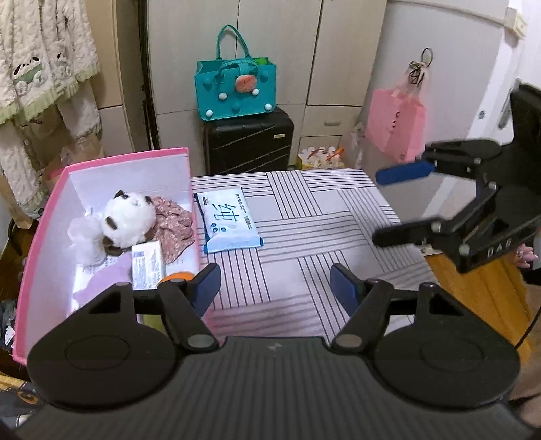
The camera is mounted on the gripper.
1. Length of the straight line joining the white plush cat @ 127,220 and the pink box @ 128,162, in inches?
I get 4 inches.
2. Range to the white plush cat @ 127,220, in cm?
It's about 28 centimeters away.
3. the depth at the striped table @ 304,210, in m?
Roughly 0.43 meters.
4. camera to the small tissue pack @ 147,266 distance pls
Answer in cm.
29 centimeters, roughly.
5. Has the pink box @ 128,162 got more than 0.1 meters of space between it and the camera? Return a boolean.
True
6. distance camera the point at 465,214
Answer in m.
I'd say 0.13 meters.
